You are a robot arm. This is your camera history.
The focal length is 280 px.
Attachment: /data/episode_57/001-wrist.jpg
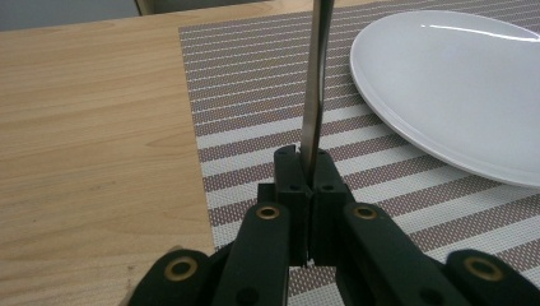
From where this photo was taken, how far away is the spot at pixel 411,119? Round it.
About 0.20 m.
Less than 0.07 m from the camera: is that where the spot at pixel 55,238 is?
no
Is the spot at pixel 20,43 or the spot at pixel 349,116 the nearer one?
The nearer one is the spot at pixel 349,116.
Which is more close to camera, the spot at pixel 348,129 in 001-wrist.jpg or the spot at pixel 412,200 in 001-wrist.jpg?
The spot at pixel 412,200 in 001-wrist.jpg.
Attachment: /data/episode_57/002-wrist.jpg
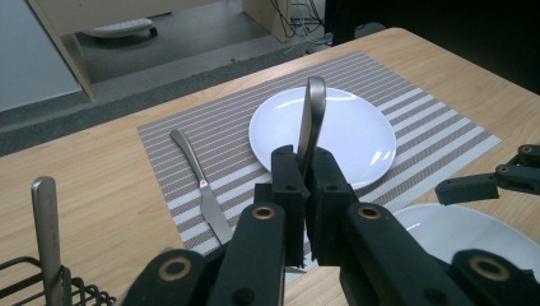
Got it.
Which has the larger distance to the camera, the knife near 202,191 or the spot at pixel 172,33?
The spot at pixel 172,33 is further away.
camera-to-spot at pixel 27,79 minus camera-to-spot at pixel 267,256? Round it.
Approximately 1.12 m.
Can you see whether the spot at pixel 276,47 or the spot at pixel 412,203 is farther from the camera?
Looks like the spot at pixel 276,47.
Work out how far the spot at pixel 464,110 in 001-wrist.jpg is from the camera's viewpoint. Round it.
Around 0.21 m.
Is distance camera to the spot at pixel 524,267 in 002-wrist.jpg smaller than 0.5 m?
yes
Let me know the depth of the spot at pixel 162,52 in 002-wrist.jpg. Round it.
Its depth is about 1.66 m.
